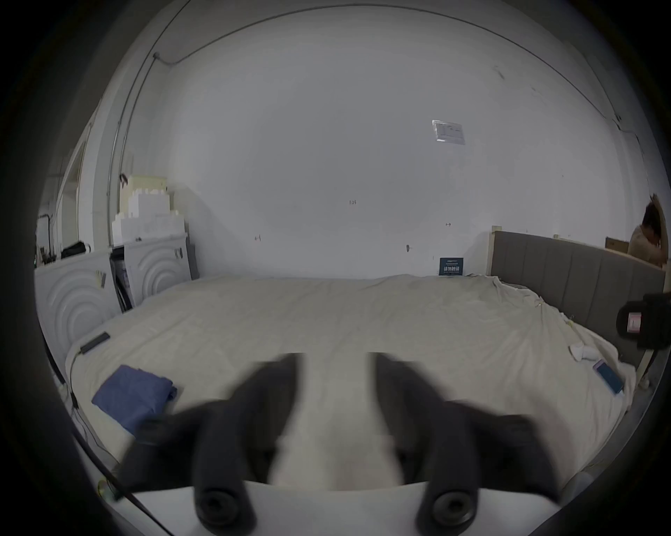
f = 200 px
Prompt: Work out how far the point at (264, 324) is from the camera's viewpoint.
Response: 622 mm

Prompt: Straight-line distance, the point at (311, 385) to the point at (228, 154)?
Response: 1530 mm

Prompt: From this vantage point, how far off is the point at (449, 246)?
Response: 1137 mm

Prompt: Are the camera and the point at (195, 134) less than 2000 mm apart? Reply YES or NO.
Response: YES

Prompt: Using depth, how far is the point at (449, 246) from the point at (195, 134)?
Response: 2152 mm

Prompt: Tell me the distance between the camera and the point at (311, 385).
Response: 371 mm

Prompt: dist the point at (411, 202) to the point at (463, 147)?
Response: 580 mm

